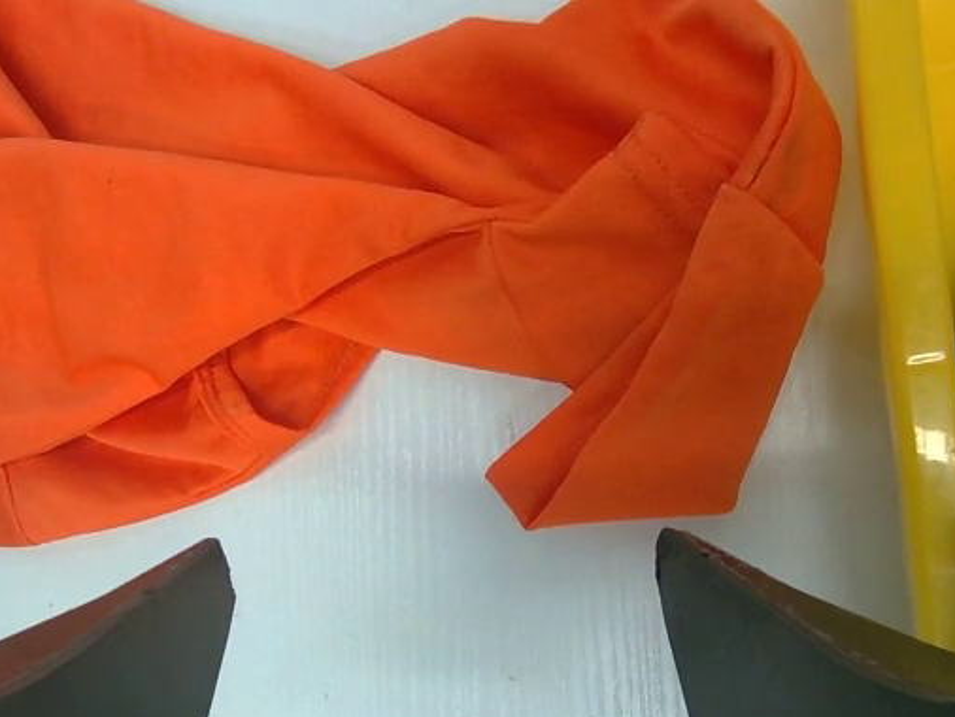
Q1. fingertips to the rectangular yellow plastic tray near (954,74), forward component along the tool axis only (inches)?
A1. Around 4.9 in to go.

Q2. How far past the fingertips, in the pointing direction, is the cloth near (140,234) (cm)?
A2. I'd say 15.1 cm.

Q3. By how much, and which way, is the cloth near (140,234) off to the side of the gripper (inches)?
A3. It's 4.4 in left.

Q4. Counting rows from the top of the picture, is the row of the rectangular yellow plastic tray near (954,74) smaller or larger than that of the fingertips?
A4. The row number is smaller for the rectangular yellow plastic tray near (954,74).

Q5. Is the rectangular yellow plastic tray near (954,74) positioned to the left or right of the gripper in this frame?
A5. Right.

